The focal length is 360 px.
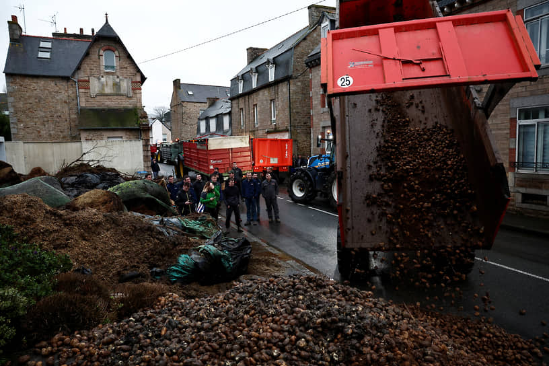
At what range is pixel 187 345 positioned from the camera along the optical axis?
359 centimetres

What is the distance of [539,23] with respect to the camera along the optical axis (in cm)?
1096

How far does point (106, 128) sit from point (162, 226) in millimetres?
16203

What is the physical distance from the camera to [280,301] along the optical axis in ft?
14.5

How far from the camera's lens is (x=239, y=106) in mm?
35500

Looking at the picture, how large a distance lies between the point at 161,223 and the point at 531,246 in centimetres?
868

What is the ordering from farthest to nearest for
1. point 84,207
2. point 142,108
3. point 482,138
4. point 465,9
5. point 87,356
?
point 142,108 → point 465,9 → point 84,207 → point 482,138 → point 87,356

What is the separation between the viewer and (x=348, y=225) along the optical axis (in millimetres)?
5441

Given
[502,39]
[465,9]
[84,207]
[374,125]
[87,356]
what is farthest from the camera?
[465,9]

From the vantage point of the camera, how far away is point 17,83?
70.9 feet

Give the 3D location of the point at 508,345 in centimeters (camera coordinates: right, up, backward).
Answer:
(265, -184, -402)

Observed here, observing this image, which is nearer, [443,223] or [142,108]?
[443,223]

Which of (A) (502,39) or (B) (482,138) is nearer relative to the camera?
(A) (502,39)

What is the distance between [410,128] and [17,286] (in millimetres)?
5937

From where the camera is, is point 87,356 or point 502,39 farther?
point 502,39

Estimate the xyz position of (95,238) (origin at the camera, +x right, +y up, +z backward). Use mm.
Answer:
(-3190, -991, -6344)

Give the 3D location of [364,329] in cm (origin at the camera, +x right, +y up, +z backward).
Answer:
(91, -147, -356)

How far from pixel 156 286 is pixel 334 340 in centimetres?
280

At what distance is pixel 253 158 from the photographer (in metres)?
19.6

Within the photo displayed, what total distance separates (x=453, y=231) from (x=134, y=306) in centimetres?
450

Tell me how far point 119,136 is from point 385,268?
19286 mm

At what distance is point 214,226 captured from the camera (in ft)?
30.5

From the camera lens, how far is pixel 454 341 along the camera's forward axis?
3959 mm
